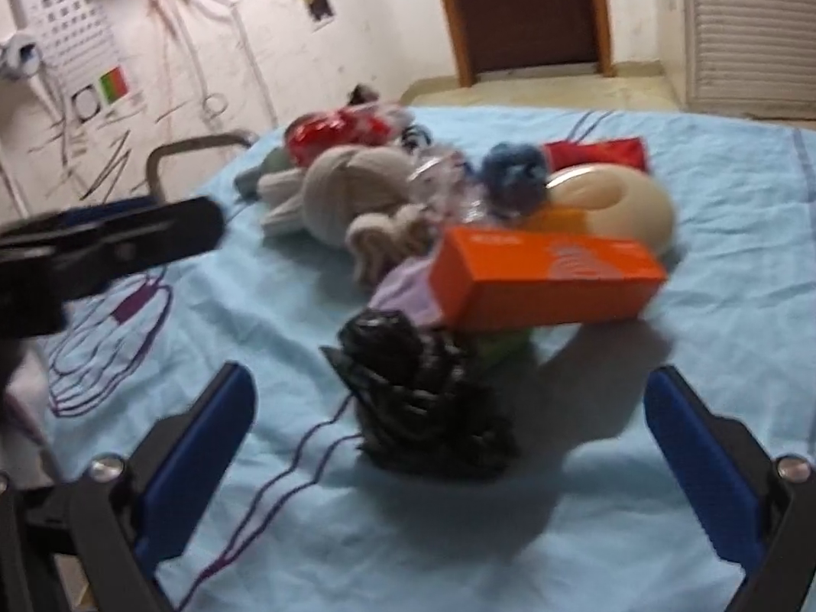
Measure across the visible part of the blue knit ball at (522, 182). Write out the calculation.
Physical size: about 3.1 cm
Endpoints: (477, 182), (548, 182)
Size in pixels = 548 - 477 = 71 px
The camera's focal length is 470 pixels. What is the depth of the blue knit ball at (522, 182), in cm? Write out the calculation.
Depth = focal length * physical size / size in pixels = 470 * 3.1 / 71 = 20.5 cm
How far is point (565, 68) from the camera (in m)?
2.527
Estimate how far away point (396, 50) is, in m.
2.527
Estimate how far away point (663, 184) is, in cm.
25.3
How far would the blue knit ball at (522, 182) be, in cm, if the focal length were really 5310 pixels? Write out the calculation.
Depth = focal length * physical size / size in pixels = 5310 * 3.1 / 71 = 231.8 cm
